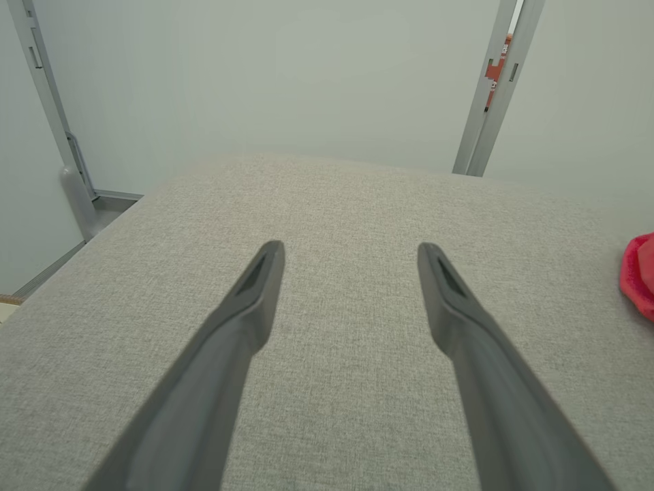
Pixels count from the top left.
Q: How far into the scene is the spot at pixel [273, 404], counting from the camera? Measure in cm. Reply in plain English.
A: The camera is 19.8 cm from the spot at pixel [273, 404].
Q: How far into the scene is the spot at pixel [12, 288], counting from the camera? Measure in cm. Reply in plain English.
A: The camera is 59.8 cm from the spot at pixel [12, 288].
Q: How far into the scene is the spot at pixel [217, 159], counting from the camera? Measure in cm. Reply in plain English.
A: The camera is 49.3 cm from the spot at pixel [217, 159].
